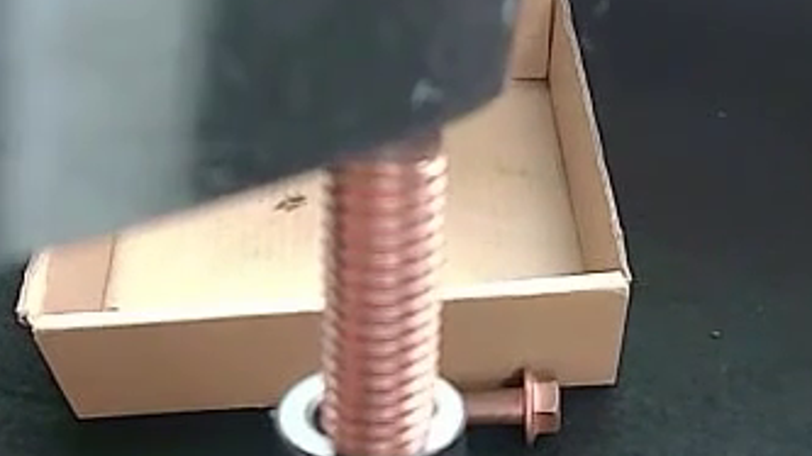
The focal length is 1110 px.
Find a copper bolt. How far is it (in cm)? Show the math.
Position in the image: (530, 406)
Edge pixels: (484, 423), (560, 395)
Span in the image = √((560 - 484)² + (423 - 395)²) = 81 px
Actual span ≈ 2.3 cm
Distance = focal length · actual span / span in the image = 1110 · 2.3 / 81 = 31.5 cm
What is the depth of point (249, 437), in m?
0.310
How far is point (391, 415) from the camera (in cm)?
10.2
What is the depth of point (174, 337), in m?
0.284
